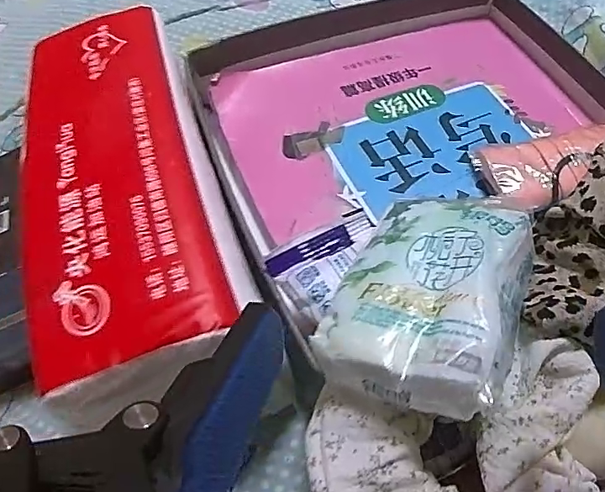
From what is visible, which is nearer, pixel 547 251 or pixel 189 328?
pixel 189 328

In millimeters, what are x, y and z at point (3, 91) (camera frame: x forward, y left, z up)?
(329, 232, 101)

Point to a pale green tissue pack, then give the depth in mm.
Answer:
(431, 301), 146 mm

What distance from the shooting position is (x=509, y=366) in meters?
0.149

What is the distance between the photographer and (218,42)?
277mm

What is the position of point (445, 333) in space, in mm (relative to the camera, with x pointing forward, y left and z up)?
(136, -38, -24)

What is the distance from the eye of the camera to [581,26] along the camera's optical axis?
30.8 cm

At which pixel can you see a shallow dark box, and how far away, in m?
[364,23], 0.307 m

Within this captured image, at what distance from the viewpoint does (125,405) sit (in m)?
0.148

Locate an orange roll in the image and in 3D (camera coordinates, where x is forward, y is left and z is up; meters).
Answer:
(532, 166), at (0.243, -0.117, 0.039)

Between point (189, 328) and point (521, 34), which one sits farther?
point (521, 34)

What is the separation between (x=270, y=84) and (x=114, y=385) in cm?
20.5

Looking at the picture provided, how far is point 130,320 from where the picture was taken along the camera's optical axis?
142mm

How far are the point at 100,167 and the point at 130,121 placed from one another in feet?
0.075

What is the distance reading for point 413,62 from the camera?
0.305 m

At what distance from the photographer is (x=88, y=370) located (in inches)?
5.32

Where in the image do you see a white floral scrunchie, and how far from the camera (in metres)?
(414, 486), 0.145 metres

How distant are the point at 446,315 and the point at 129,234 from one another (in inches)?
3.88

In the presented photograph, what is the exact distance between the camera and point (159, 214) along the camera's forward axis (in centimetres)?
16.0

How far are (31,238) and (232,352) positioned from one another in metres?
0.098

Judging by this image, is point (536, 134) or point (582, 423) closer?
point (582, 423)
